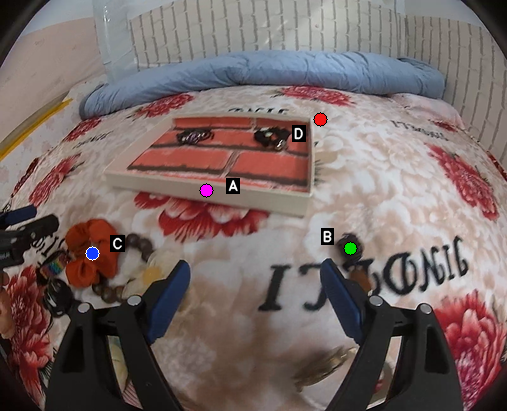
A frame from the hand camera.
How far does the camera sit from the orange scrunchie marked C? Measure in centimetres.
I'd say 16.6 centimeters.
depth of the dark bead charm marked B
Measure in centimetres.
17.2 centimeters, roughly.
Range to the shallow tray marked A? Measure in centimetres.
Depth: 22.5 centimeters.
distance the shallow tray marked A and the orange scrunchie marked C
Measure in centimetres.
It comes to 16.4 centimeters.
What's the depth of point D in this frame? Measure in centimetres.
Its depth is about 41.1 centimeters.
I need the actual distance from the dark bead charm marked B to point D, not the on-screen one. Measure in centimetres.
Just about 35.0 centimeters.
